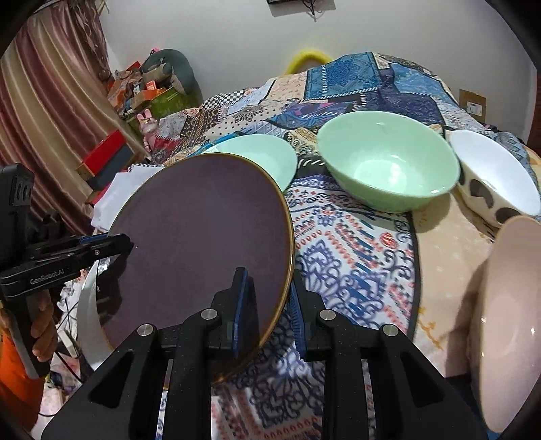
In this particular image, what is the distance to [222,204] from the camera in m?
0.158

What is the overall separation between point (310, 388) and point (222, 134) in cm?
55.9

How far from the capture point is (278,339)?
5.28 inches

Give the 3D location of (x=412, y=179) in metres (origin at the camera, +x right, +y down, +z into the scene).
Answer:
(0.159, -0.049, 0.181)

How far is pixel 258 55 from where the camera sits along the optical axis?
1.117 meters

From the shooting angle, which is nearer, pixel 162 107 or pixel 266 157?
pixel 266 157

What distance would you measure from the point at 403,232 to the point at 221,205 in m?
0.149

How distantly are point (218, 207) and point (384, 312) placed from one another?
0.144 m

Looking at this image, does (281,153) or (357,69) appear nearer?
(281,153)

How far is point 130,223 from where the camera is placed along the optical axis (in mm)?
183

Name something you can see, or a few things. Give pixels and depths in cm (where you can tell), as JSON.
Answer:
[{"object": "pale pink bowl", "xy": [507, 322]}, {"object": "mint bowl", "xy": [389, 162], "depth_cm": 20.5}, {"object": "purple plate", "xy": [203, 243], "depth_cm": 15.3}, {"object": "patchwork cloth", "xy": [355, 257], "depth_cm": 14.6}, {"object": "orange sleeve", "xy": [17, 385]}]

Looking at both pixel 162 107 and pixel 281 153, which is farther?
pixel 162 107

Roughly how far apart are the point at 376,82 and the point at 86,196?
1777 mm

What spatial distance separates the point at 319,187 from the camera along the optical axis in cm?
21.2

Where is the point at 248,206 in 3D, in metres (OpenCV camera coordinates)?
(-0.011, -0.013, 0.145)

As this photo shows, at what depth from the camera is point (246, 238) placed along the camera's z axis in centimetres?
13.7

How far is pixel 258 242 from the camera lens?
0.130 m

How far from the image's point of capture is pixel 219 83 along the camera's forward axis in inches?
53.49
